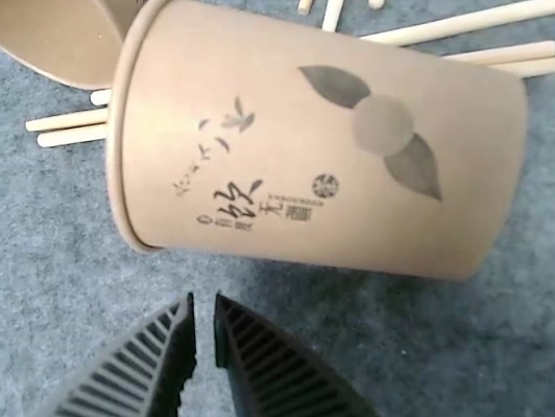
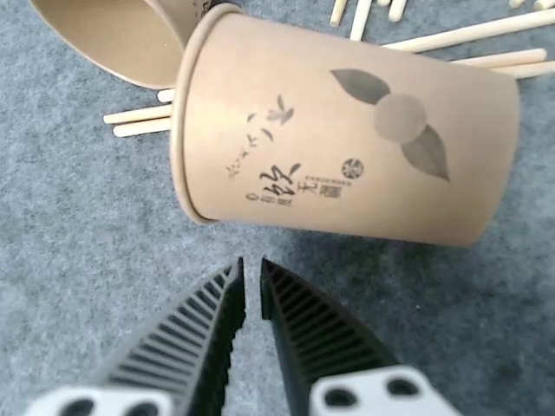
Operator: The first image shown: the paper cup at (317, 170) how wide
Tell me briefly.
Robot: A gripper closing on the paper cup at (317, 170) needs an opening of about 49 millimeters.
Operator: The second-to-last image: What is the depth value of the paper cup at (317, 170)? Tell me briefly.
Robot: The paper cup at (317, 170) sits 92 millimeters from the camera.
